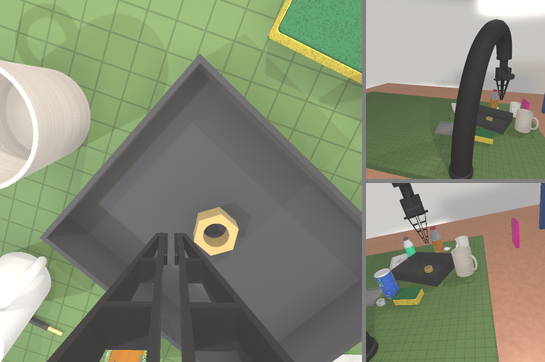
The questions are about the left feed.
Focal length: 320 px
<question>I'd like the distance from the camera to the sponge at column 347, row 37. Report lengths in mm.</question>
<answer>246 mm</answer>
<question>Of the plug at column 44, row 326 and pixel column 275, row 151, which is a longer way from the camera?</question>
<answer>The plug at column 44, row 326</answer>
<question>What's the distance from my viewpoint to the nut at column 215, row 242? Report lengths in mm.</question>
<answer>319 mm</answer>
<question>i need the depth for the bin at column 273, row 209
Report lengths in mm.</question>
<answer>319 mm</answer>
<question>Check whether the distance from the camera to pixel column 44, row 337 exceeds 820 mm. Yes or no?</question>
<answer>No</answer>
